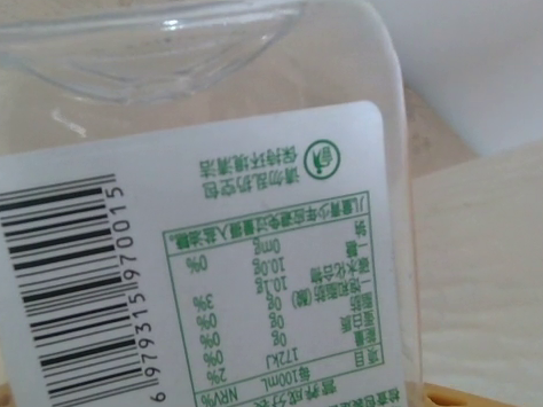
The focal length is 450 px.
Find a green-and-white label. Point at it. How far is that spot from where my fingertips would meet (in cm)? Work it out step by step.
Where the fingertips would meet: at (229, 399), depth ≈ 9.4 cm
Green-and-white label: at (190, 282), depth ≈ 5.8 cm
Forward = object depth − fingertip depth = 5.8 − 9.4 = -3.6 cm
Right of the fingertips ≈ -0.5 cm
Down from the fingertips ≈ -2.8 cm
Total distance = √(forward² + right² + down²) = √((-3.6)² + (-0.5)² + (-2.8)²) = 4.6 cm
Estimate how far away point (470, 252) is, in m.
0.22
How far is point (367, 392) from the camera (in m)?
0.07
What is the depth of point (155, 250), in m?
0.06
